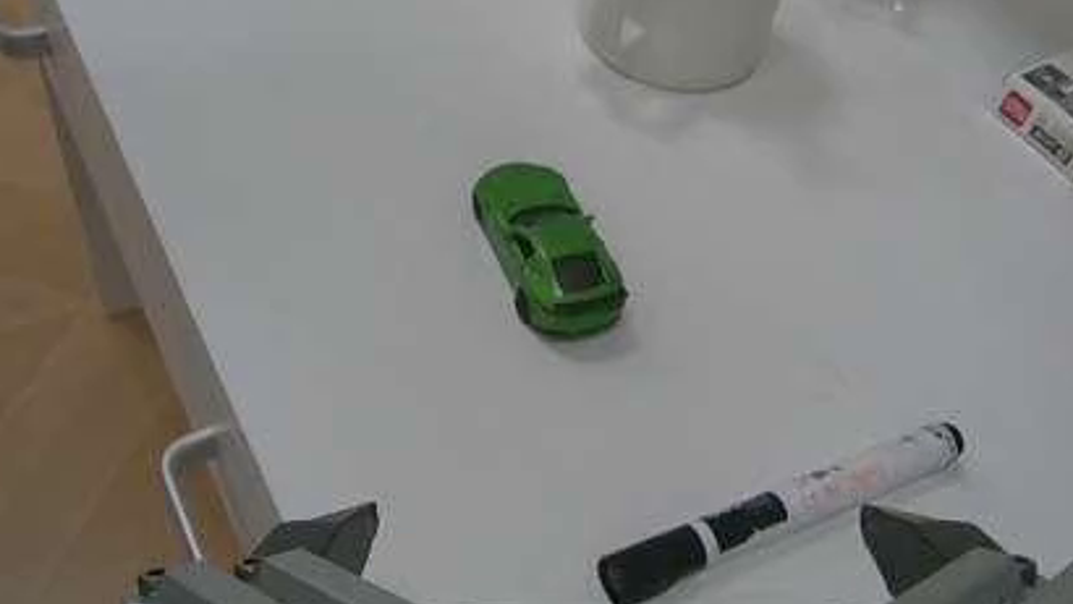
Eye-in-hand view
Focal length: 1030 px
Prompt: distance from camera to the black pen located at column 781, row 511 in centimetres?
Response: 33.3

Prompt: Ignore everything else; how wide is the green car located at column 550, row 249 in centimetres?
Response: 3.8

